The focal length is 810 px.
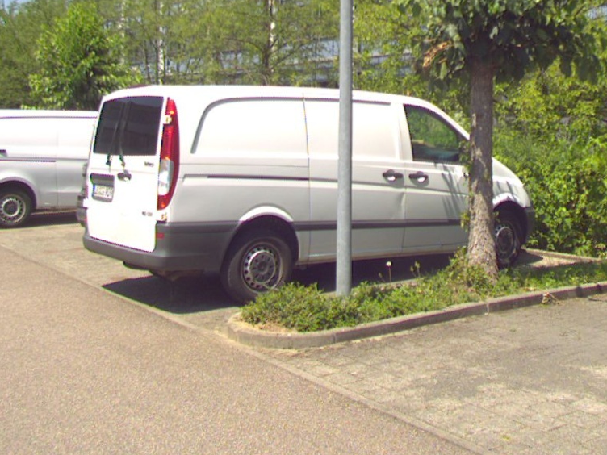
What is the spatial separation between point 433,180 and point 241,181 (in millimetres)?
2266

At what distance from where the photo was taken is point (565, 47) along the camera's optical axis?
22.9 feet

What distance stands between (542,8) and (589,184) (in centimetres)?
378

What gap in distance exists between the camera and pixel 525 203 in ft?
29.3

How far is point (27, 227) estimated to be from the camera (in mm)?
13464

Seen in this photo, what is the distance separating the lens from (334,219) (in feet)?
24.1

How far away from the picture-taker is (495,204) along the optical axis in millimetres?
6993

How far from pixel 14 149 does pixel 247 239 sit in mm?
7397

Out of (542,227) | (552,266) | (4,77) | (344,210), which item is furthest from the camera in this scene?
(4,77)

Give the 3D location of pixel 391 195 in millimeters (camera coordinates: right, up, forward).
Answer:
(857, 306, 7731)

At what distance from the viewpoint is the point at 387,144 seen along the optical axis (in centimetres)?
777

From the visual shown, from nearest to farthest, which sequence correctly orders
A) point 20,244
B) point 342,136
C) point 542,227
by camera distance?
1. point 342,136
2. point 542,227
3. point 20,244

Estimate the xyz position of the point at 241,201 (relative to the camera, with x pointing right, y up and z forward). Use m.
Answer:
(-0.51, 0.22, 6.79)

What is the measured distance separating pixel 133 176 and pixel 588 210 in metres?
5.58

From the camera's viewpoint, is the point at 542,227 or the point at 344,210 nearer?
the point at 344,210

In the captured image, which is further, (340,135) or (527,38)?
(340,135)

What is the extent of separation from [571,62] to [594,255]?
3318 mm

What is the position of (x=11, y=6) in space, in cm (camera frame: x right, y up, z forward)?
(-1534, 1135, 4173)

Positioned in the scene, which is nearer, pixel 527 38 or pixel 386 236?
pixel 527 38

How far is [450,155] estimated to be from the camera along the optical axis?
8058 millimetres

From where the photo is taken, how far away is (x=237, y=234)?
680cm

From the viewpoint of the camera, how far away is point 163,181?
21.5 feet

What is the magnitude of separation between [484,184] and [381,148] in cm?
117
